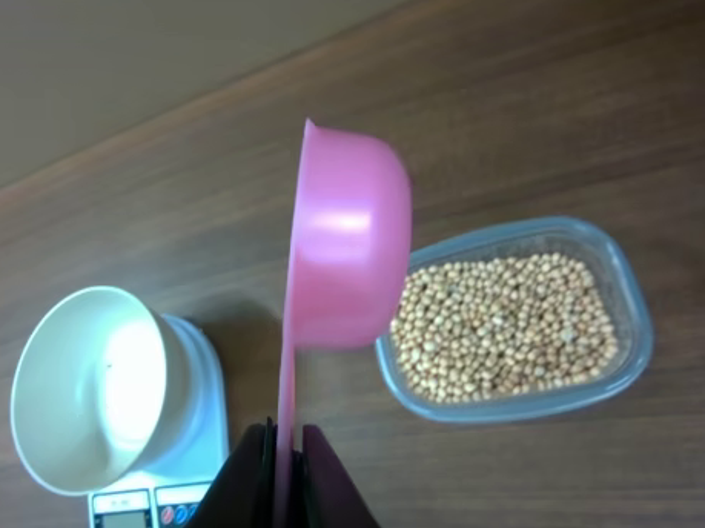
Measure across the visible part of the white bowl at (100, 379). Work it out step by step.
Real size ≈ 16.9 cm
Edge pixels: (13, 437), (177, 336)
Size in pixels = √((177 - 13)² + (437 - 336)²) = 193 px
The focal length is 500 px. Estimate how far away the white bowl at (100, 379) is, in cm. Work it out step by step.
Distance from the camera = focal length × real size / size in pixels = 500 × 16.9 / 193 = 43.8 cm
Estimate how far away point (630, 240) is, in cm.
36.0
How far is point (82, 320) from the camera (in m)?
0.457
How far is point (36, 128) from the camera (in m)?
0.608
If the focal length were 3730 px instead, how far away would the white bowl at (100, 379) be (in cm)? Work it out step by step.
Distance from the camera = focal length × real size / size in pixels = 3730 × 16.9 / 193 = 326.6 cm
